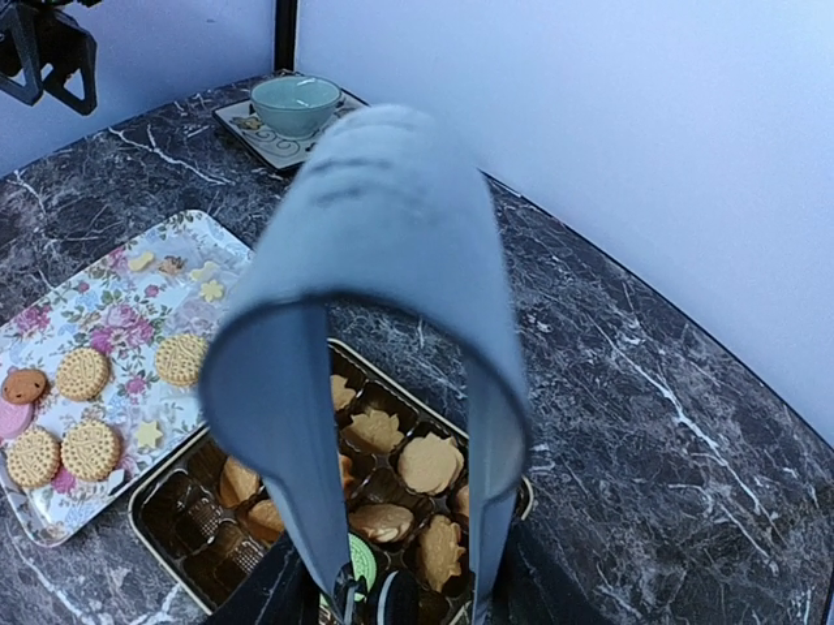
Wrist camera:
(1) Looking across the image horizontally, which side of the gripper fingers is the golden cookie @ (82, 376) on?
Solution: left
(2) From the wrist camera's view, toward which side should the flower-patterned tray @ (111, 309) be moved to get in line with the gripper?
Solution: right
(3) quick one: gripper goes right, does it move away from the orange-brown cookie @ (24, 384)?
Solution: yes
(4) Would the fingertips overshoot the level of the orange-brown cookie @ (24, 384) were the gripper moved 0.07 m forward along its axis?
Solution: no
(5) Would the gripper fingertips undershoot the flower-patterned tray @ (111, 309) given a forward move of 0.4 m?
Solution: no
